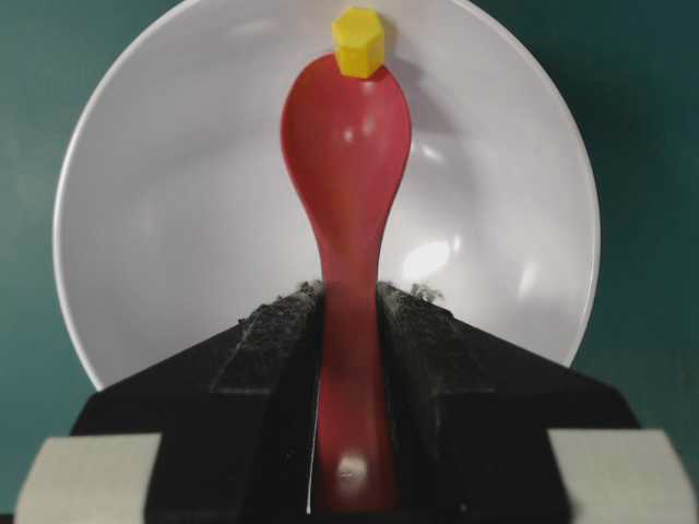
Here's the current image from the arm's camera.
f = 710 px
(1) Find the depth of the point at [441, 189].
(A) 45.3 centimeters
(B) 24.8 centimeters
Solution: (B) 24.8 centimeters
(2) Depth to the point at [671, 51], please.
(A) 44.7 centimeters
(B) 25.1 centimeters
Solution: (B) 25.1 centimeters
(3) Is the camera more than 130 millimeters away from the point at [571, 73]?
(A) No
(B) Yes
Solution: (B) Yes
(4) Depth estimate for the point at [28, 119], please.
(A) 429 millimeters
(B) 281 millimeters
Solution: (B) 281 millimeters
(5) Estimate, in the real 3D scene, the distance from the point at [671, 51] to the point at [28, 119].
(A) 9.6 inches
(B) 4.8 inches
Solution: (A) 9.6 inches
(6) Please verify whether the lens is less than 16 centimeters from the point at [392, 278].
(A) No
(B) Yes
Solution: (A) No
